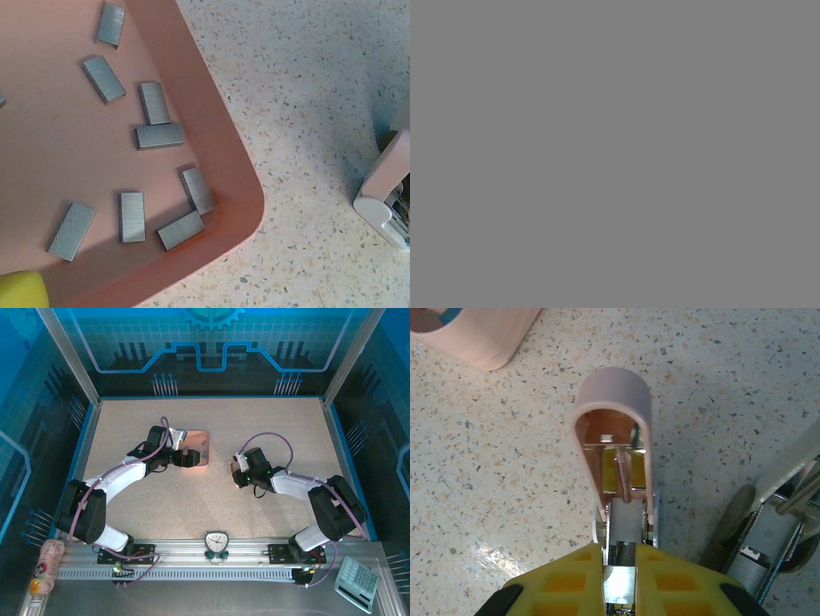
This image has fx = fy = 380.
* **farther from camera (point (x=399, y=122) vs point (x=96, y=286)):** point (x=399, y=122)
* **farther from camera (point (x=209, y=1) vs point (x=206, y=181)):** point (x=209, y=1)
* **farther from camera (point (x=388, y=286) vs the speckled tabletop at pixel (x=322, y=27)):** the speckled tabletop at pixel (x=322, y=27)
